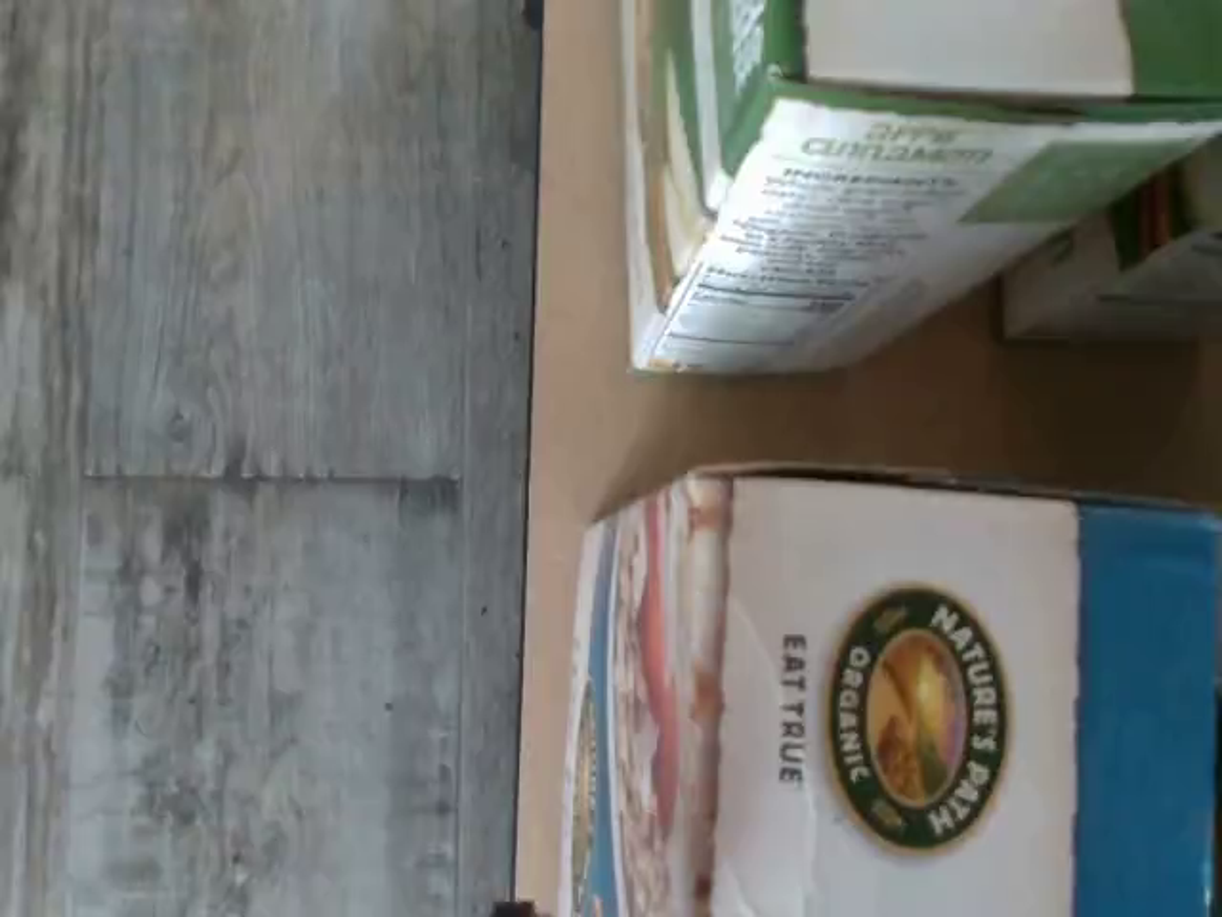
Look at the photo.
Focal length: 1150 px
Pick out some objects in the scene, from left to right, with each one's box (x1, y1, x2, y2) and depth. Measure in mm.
white and blue box: [559, 472, 1220, 917]; 132 mm
green and white box: [621, 0, 1222, 373]; 169 mm
green and white box: [1004, 141, 1222, 340]; 261 mm

